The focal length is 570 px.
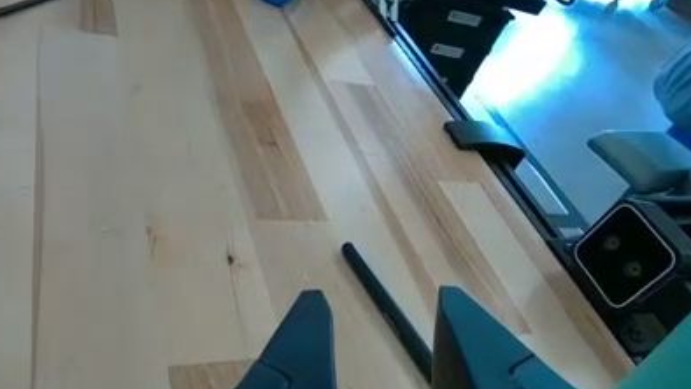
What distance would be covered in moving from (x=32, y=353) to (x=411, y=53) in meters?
0.39

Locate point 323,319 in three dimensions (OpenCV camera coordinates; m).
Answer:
(-0.004, 0.021, 0.094)

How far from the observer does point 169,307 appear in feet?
0.70

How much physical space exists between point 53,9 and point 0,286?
0.21 meters

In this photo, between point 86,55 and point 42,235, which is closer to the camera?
point 42,235

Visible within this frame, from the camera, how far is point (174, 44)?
358mm

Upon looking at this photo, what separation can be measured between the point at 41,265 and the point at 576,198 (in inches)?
91.33

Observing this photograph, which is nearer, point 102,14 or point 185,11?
point 102,14

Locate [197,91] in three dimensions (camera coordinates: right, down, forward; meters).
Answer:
(-0.086, -0.059, 0.329)

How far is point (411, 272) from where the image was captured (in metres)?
0.28

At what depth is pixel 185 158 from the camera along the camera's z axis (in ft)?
0.92

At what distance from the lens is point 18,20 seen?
31.6cm

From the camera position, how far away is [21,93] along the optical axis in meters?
0.27

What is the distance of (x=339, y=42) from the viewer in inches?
17.73

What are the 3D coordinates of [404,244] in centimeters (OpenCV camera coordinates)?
(3.0, 2.6, 29.5)

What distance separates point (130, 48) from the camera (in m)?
0.34

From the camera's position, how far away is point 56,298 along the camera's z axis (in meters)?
0.20

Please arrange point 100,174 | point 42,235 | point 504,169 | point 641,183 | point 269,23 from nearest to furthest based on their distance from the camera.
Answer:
point 42,235, point 100,174, point 504,169, point 269,23, point 641,183

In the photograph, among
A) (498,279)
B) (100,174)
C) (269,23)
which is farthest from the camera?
(269,23)

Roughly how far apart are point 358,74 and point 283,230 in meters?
0.19

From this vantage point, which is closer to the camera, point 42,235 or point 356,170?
point 42,235

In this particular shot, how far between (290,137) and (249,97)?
0.132 ft

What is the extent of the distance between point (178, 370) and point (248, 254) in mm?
66
